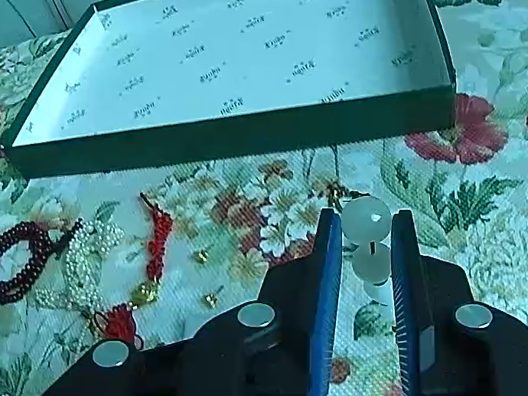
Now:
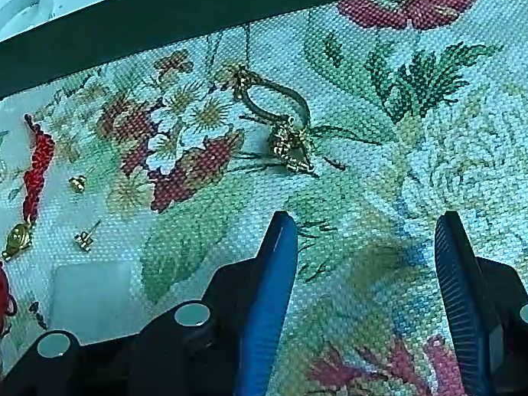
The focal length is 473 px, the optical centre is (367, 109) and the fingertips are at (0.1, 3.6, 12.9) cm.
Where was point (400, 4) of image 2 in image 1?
[451, 142]
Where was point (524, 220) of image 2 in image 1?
out of view
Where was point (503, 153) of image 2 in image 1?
[518, 257]
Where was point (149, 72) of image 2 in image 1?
[255, 174]
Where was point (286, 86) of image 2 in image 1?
[368, 199]
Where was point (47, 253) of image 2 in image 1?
[173, 306]
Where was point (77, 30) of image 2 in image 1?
[195, 134]
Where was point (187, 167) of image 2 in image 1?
[295, 252]
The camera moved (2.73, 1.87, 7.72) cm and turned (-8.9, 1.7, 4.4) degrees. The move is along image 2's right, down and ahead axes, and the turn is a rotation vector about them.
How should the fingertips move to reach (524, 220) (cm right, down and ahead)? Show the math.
In image 1: out of view, so can't triangulate
Depth by eye ≈ 13.7 cm
Right of the camera ≈ 4.8 cm
Down from the camera ≈ 3.4 cm
Offset = (right, down, depth) - fingertips = (4.8, 3.4, 13.7) - (0.1, 3.6, 12.9) = (4.7, -0.2, 0.8) cm
Between the fingers? maybe
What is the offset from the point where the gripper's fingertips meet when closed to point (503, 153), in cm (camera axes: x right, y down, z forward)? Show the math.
In image 1: (518, 257)
Lens distortion: too large to triangulate
Depth by eye ≈ 15.2 cm
Right of the camera ≈ 4.5 cm
Down from the camera ≈ 1.5 cm
Offset = (right, down, depth) - fingertips = (4.5, 1.5, 15.2) - (0.1, 3.6, 12.9) = (4.4, -2.1, 2.3) cm
Between the fingers? no
